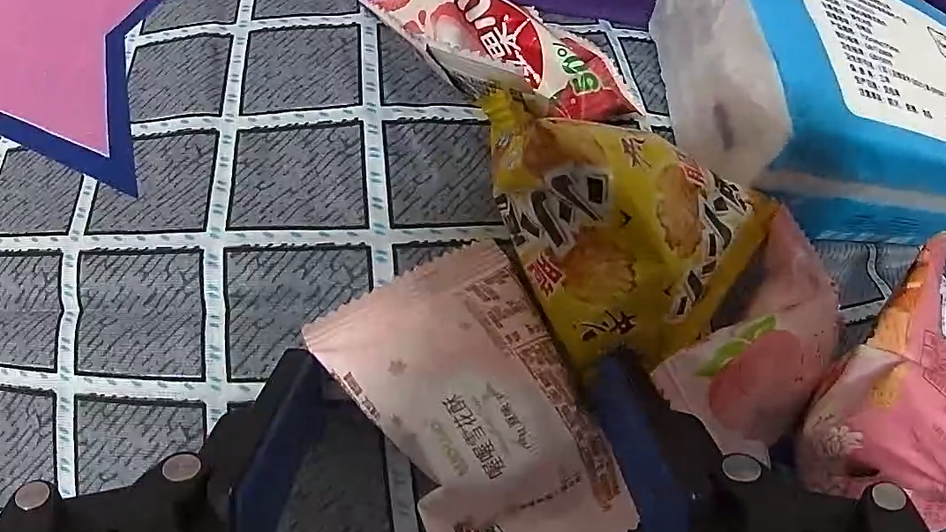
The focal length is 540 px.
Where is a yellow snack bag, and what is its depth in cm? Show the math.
Location: (631, 243)
Edge pixels: (542, 309), (643, 132)
Size in pixels = √((643 − 542)² + (309 − 132)²) = 204 px
Actual size ≈ 4.0 cm
Depth = focal length × actual size ÷ size in pixels = 540 × 4.0 ÷ 204 = 10.6 cm
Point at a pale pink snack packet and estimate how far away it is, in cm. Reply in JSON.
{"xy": [449, 355], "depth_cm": 9.9}
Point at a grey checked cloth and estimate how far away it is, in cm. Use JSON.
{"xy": [27, 324], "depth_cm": 10.9}
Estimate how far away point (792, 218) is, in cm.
12.7
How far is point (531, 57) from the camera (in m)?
0.145
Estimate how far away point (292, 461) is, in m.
0.086
